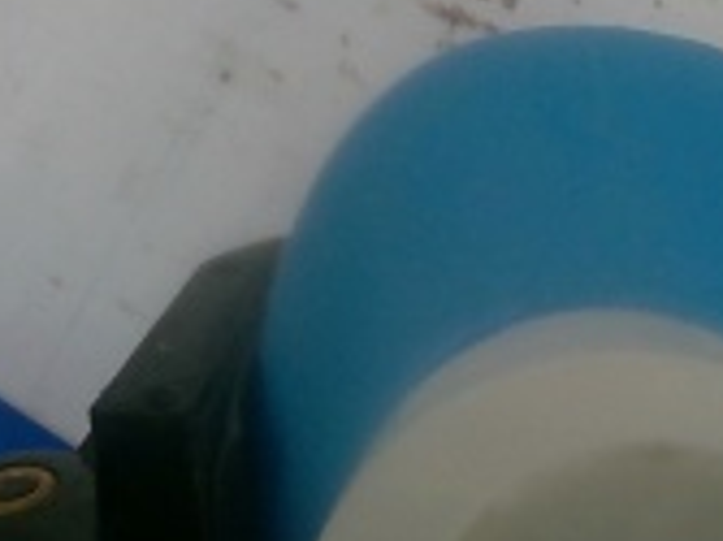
**Question:** Which has the lower depth value, pixel (279,19) or pixel (192,378)?
**Answer:** Pixel (192,378), it seems.

**Question:** What's the camera's distance to pixel (248,75)?
**Answer:** Looks like 320 millimetres.

**Question:** Between pixel (114,222) and pixel (192,408), what's closest to the camera?
**Answer:** Pixel (192,408).

**Question:** What's the camera's distance to pixel (261,153)?
**Answer:** Approximately 323 millimetres.

**Question:** Not the pixel distance, the real one: how far is pixel (261,153) from pixel (248,75)?
**Answer:** It comes to 26 millimetres.

